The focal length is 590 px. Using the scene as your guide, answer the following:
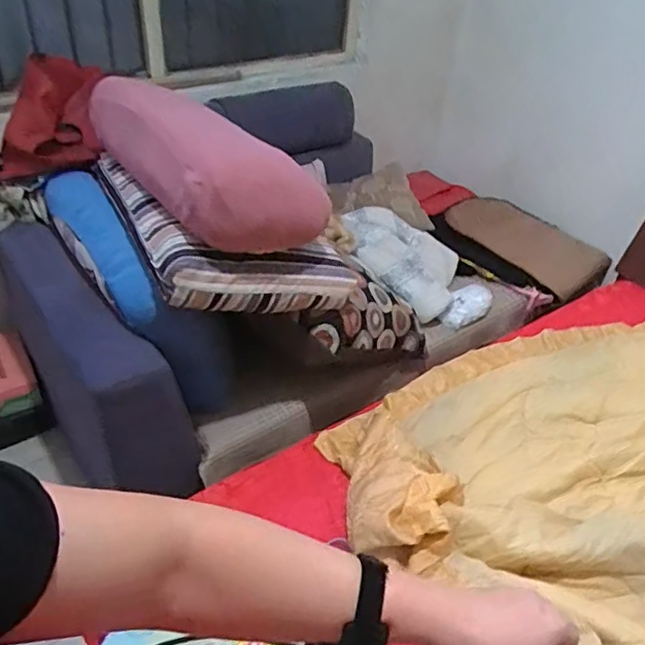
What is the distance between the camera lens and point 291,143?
228.6cm

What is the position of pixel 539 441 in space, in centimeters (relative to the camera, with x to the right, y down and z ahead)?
(55.5, 30.4, 150.8)

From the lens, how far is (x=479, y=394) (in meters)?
1.65

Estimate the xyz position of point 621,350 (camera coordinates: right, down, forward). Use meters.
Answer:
(0.933, 0.088, 1.838)

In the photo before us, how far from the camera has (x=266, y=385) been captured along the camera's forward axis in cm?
162.2

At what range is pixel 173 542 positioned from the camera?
0.41 metres

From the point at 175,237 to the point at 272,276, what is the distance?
0.23 meters

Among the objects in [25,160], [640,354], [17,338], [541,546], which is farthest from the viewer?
[17,338]

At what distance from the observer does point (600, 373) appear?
5.742 ft

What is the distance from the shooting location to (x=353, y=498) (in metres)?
1.24

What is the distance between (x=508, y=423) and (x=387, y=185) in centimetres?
126.2

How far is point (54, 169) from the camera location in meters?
1.61

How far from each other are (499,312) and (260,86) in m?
1.24

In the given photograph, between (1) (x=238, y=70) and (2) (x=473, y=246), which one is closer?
(1) (x=238, y=70)

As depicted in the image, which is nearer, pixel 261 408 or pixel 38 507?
pixel 38 507

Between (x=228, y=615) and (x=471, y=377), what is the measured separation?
137.2cm

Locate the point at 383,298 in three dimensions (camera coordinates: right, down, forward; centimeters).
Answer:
(17.6, -7.0, 169.4)

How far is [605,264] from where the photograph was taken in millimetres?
2503

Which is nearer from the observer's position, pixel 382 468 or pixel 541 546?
pixel 541 546

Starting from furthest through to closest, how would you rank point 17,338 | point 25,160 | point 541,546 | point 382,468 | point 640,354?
point 17,338
point 640,354
point 25,160
point 382,468
point 541,546

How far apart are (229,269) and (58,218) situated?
0.65 m

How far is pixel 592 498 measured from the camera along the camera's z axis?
138.3 centimetres

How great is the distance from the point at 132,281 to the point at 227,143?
0.40 meters
